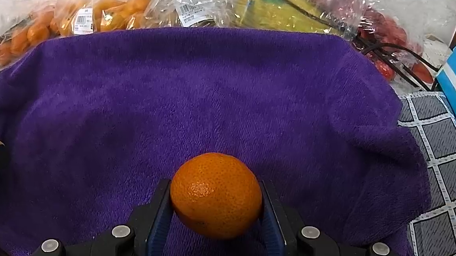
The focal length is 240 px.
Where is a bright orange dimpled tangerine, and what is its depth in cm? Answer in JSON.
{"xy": [216, 193], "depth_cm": 9.5}
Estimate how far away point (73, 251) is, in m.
0.066
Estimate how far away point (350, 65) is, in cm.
15.9
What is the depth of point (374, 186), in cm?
9.9
